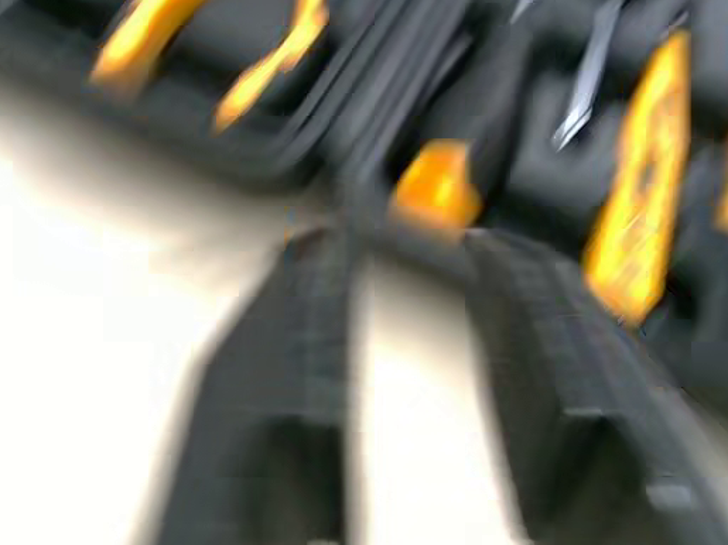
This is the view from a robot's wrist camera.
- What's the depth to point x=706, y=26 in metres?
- 0.204 metres
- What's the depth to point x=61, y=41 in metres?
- 0.162 metres
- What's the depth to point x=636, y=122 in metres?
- 0.174 metres
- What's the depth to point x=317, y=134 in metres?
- 0.152 metres
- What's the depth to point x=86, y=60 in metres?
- 0.158 metres
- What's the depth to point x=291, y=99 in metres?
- 0.157 metres
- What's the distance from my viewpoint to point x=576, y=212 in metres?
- 0.153 metres
